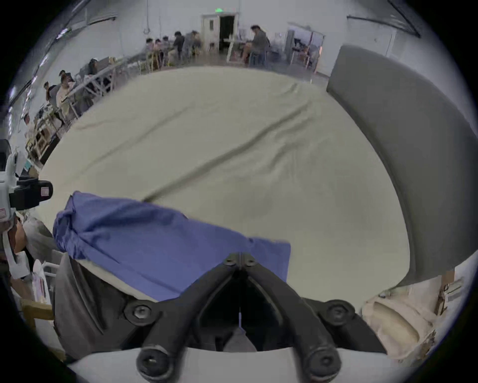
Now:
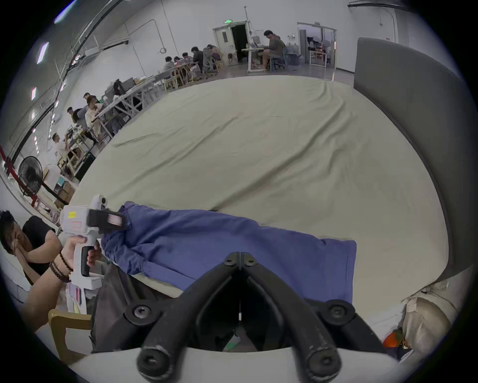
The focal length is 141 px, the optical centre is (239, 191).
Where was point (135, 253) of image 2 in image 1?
[82, 239]
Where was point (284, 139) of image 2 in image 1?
[232, 132]
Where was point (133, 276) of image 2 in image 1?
[82, 262]
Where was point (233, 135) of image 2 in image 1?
[183, 124]
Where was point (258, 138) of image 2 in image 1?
[206, 129]
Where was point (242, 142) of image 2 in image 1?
[190, 131]
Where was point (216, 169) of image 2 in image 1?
[159, 158]
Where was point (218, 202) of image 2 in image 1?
[155, 190]
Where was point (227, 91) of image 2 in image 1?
[193, 80]
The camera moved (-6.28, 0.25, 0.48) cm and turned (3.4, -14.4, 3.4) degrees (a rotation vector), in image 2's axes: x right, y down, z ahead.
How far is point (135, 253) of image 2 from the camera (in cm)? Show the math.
In image 1: (82, 239)
Lens distortion: too large to triangulate
Depth ≈ 23.8 cm
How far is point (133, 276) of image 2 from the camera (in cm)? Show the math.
In image 1: (82, 262)
Lens distortion: too large to triangulate
Depth ≈ 23.2 cm
